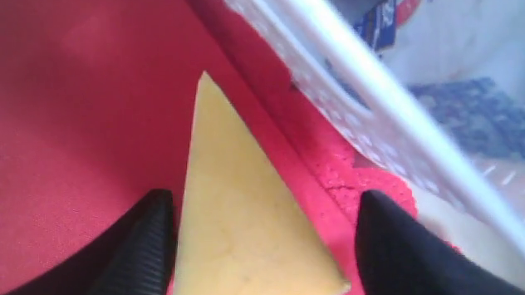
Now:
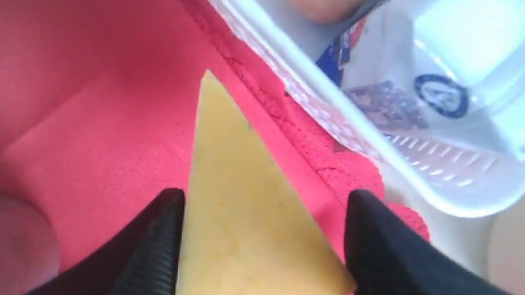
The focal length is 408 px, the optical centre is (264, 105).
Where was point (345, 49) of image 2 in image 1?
[385, 27]
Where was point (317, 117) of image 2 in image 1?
[337, 121]
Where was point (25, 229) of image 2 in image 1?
out of view
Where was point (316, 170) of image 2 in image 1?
[329, 189]
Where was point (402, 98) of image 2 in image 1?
[502, 108]
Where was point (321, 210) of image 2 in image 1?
[335, 241]
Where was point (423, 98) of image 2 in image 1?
out of view
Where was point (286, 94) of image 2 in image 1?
[294, 88]
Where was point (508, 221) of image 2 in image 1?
out of view
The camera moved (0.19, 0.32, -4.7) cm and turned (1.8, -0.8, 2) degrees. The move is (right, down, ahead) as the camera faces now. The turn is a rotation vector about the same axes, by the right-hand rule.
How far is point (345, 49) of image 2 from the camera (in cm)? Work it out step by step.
Same point in image 1: (385, 27)
Lens distortion: small
Without the rotation = (385, 27) rotated by (-1.8, 0.8, -2) degrees = (388, 36)
Disparity in x = 388 - 345 = 43 px
Pixels from centre = 388 - 264 = 124 px
Depth = (focal length · move right - pixels from centre · move ahead) / disparity = (408 · 0.19 - 124 · (-4.7)) / 43 = (77.52 - (-582.8)) / 43 = 660.32 / 43 = 15.4 cm
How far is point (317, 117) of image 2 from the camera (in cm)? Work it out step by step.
Same point in image 1: (337, 121)
Lens distortion: small
Without the rotation = (337, 121) rotated by (-1.8, 0.8, -2) degrees = (344, 131)
Disparity in x = 344 - 317 = 27 px
Pixels from centre = 344 - 264 = 80 px
Depth = (focal length · move right - pixels from centre · move ahead) / disparity = (408 · 0.19 - 80 · (-4.7)) / 27 = (77.52 - (-376)) / 27 = 453.52 / 27 = 16.8 cm
